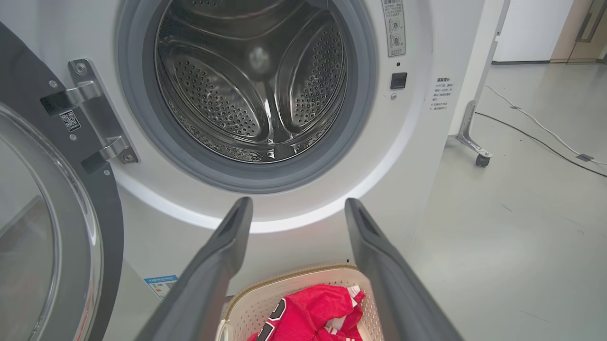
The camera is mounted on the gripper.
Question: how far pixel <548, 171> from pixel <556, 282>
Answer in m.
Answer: 0.593 metres

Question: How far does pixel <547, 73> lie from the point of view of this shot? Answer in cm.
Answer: 220.7 centimetres

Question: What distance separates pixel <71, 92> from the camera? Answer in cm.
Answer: 24.1 centimetres

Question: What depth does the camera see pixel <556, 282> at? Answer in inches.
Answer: 20.6 inches

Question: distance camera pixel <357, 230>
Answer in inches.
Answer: 3.3 inches

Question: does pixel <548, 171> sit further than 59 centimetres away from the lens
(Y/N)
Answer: Y

